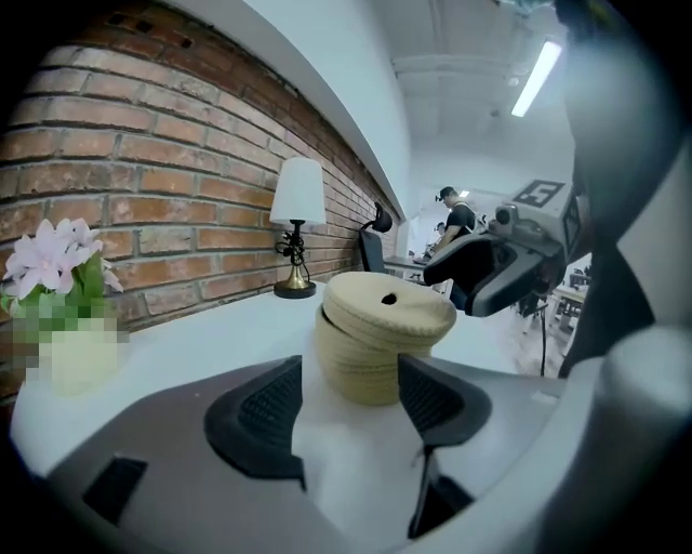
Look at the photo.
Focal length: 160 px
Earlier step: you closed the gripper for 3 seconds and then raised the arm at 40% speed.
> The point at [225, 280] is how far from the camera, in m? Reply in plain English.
From the lens, the point at [225, 280] is about 0.362m away.
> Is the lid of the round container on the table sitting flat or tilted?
The lid is tilted, not seated flat on the container.
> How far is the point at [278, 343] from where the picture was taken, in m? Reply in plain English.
The point at [278, 343] is at a depth of 0.252m.
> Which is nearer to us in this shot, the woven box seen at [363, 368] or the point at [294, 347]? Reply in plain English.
In the depth comparison of the woven box seen at [363, 368] and the point at [294, 347], the closer one is the woven box seen at [363, 368].
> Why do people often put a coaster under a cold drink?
It keeps moisture from the glass from marking the table.
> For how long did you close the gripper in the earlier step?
I closed the gripper for 3 seconds.
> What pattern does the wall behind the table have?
Rows of bricks
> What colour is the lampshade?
White
